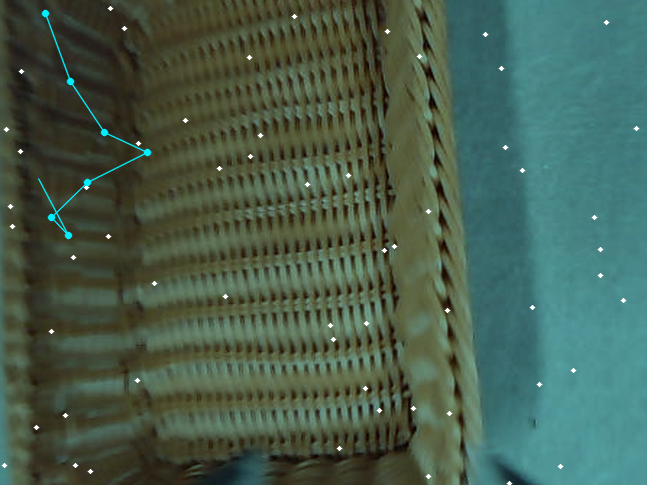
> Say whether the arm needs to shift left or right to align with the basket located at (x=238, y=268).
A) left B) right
A) left
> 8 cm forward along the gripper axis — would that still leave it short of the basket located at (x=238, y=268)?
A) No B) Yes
B) Yes
